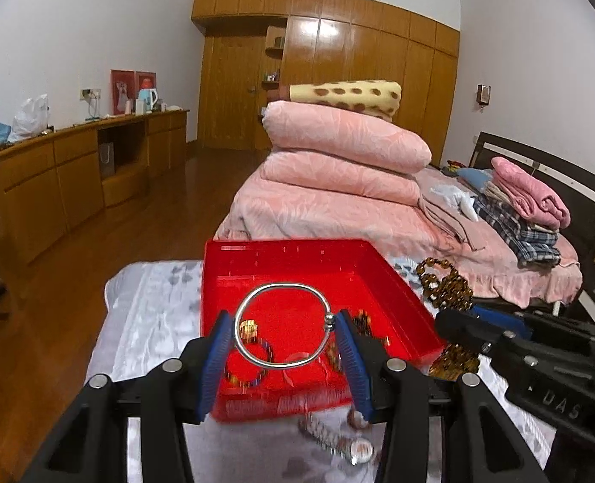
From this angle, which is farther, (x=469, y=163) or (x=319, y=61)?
(x=319, y=61)

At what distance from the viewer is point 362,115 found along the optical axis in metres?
0.876

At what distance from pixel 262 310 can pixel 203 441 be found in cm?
18.9

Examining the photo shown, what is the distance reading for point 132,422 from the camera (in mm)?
160

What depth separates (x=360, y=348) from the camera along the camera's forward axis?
0.286ft

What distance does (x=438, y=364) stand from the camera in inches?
5.12

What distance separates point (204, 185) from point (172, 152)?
585 mm

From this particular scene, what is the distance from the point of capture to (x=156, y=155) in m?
1.972

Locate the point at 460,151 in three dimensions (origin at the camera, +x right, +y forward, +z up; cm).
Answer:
(200.0, 261.7, 110.3)

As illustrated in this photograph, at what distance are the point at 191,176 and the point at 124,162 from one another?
2.308 feet

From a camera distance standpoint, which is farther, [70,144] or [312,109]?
[70,144]

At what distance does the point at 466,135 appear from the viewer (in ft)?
8.098

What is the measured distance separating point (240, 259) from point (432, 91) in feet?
11.741

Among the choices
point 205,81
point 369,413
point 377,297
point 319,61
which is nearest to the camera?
point 369,413

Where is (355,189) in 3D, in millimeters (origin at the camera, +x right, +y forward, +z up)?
(216, 945, 195)

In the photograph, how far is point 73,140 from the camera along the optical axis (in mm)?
987

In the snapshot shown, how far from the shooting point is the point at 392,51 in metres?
2.490

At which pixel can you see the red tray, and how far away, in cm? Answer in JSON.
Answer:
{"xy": [318, 264], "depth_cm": 40.8}
